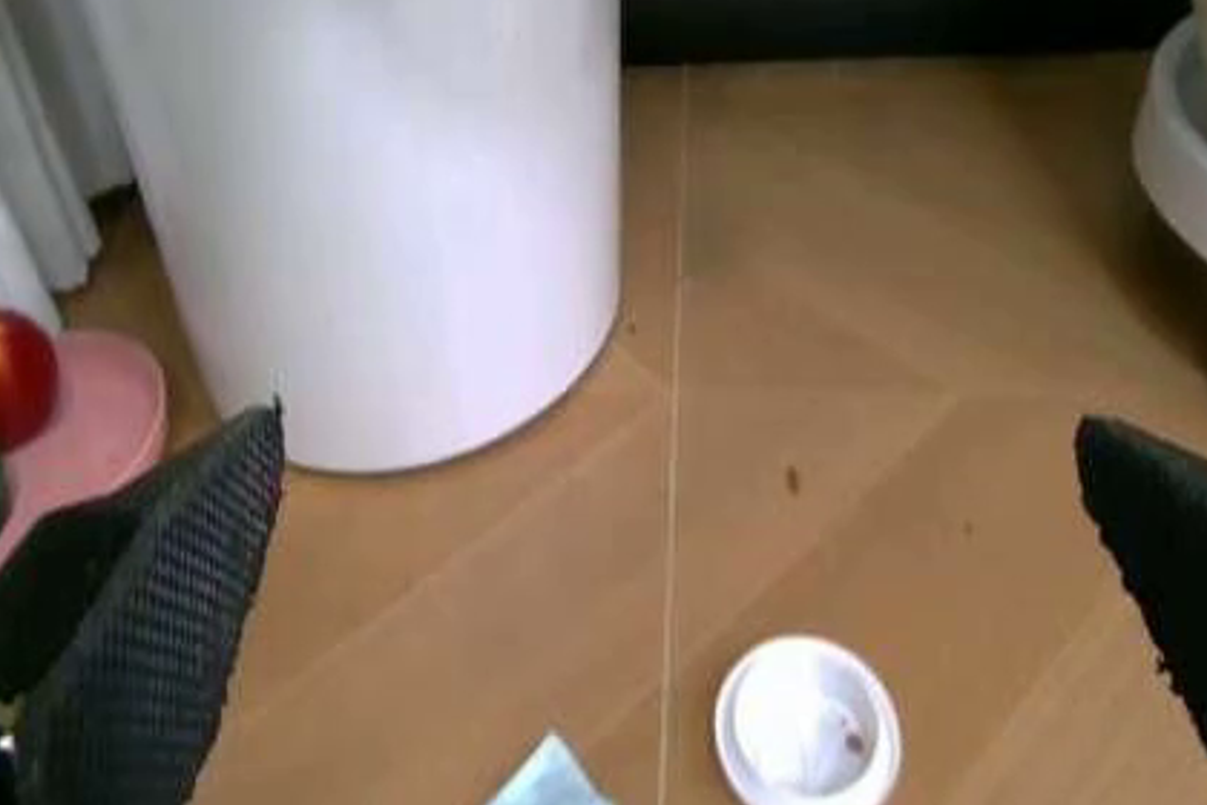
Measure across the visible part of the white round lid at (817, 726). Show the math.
Real size ≈ 10.5 cm
Edge pixels: (743, 801), (871, 673)
Apparent size = √((871 − 743)² + (801 − 673)²) = 181 px
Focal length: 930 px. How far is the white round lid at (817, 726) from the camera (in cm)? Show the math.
Depth = focal length × real size ÷ apparent size = 930 × 10.5 ÷ 181 = 54.0 cm
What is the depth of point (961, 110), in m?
1.01
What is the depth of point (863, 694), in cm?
57.3
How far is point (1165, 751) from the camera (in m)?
0.55
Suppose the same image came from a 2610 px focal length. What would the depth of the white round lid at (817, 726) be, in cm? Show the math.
Depth = focal length × real size ÷ apparent size = 2610 × 10.5 ÷ 181 = 151.4 cm
